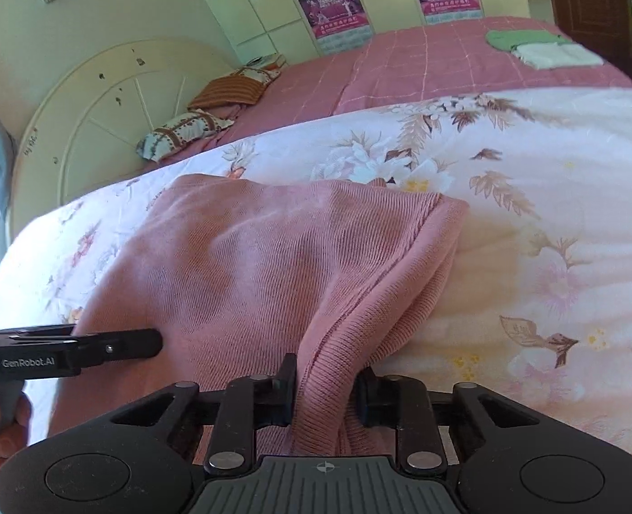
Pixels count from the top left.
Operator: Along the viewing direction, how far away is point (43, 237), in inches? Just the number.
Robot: 22.9
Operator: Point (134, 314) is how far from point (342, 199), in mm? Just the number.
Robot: 138
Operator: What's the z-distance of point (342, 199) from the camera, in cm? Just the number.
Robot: 18.0
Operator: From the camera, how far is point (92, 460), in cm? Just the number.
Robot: 4.5
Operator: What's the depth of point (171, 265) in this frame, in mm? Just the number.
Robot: 187
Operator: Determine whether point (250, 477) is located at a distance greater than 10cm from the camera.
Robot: No
